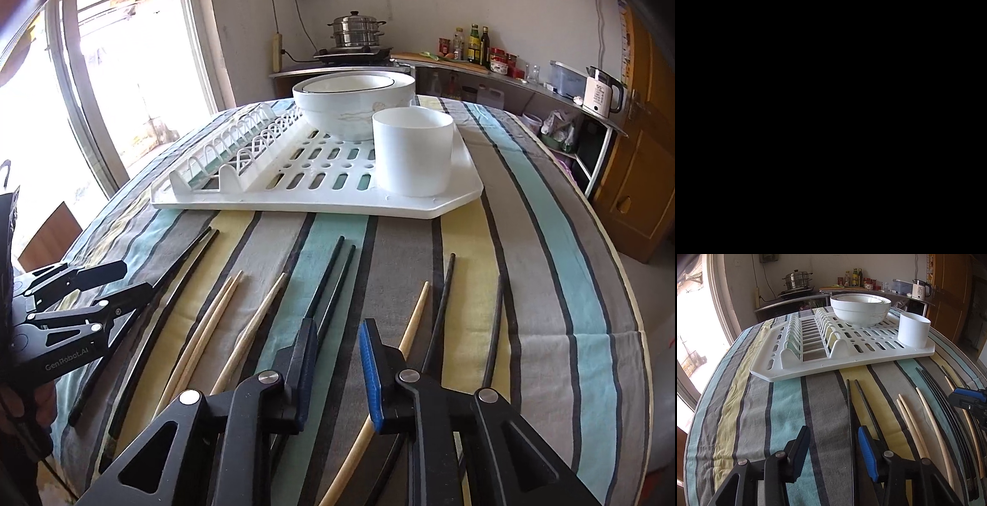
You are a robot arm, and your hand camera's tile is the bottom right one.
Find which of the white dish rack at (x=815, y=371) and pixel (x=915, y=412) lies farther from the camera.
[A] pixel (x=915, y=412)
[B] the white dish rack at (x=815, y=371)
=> [B] the white dish rack at (x=815, y=371)
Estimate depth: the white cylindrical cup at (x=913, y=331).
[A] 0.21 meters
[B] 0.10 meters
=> [A] 0.21 meters
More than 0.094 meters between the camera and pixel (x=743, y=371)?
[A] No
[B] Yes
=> [B] Yes
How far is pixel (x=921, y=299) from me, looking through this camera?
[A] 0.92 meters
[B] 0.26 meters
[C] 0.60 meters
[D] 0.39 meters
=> [A] 0.92 meters
